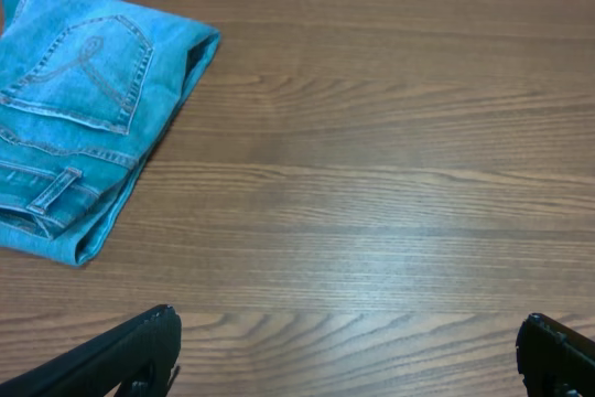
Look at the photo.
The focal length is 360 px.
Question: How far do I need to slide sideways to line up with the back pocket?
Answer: Approximately 10.9 in left.

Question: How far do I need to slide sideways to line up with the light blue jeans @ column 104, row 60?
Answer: Approximately 10.2 in left.

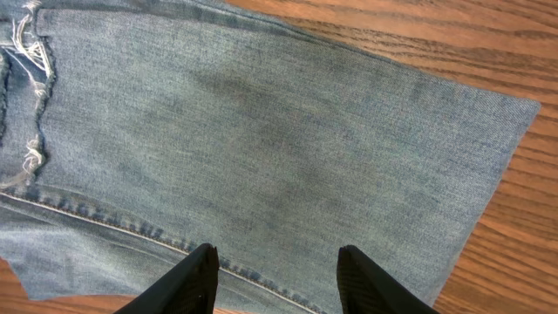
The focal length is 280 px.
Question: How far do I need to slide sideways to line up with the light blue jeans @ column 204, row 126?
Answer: Approximately 2.0 in left.

